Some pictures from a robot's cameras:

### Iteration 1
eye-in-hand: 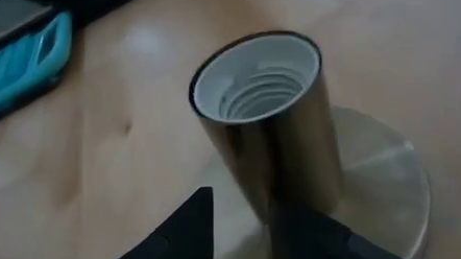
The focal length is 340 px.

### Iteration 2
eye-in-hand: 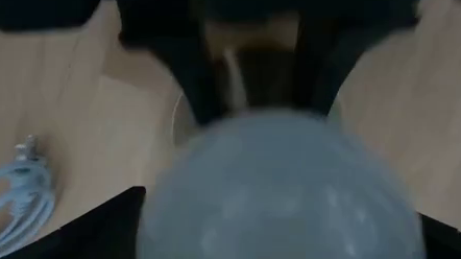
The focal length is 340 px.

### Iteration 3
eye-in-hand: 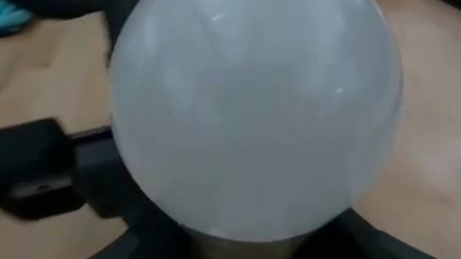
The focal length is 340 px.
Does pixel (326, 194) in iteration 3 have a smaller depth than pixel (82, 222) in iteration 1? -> yes
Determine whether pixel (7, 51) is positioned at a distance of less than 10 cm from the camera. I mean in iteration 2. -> no
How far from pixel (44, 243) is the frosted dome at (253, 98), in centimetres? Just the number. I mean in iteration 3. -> 20.6
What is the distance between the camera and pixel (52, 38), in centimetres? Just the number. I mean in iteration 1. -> 36.4
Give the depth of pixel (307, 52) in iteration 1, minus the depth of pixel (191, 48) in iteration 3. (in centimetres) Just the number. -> 4.6
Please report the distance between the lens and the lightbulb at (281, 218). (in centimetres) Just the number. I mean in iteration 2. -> 6.5
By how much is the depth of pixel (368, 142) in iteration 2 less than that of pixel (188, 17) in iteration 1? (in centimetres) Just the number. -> 11.9
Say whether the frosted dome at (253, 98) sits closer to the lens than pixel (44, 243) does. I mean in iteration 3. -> yes
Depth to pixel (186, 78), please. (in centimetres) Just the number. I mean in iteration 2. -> 15.2
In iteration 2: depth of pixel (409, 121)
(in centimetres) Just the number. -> 20.3
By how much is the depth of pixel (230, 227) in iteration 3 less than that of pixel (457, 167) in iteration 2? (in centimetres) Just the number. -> 14.4
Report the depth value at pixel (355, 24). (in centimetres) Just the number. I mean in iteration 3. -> 6.4
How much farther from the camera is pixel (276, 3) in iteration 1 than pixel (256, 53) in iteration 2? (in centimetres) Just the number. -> 9.1
